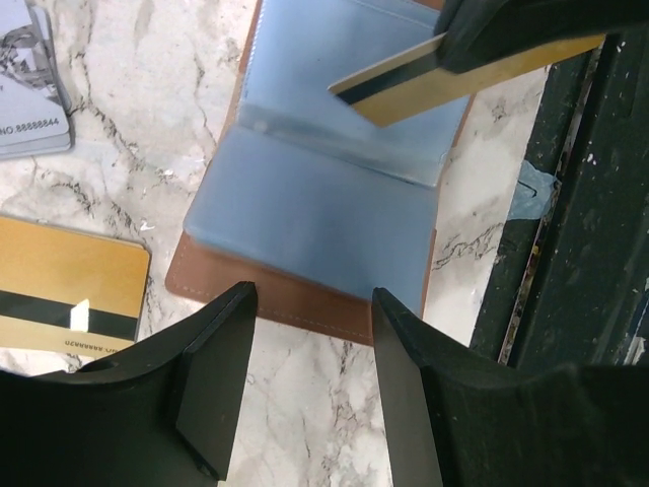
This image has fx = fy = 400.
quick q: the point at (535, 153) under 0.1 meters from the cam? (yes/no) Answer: No
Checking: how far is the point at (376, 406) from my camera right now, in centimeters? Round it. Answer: I'd say 22 centimeters.
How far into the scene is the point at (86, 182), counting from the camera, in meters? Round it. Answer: Somewhere near 0.18 meters.
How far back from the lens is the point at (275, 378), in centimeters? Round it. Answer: That's 21 centimeters.
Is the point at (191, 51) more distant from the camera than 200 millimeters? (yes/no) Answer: No
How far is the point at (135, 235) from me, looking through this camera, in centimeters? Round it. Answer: 19 centimeters from the camera.
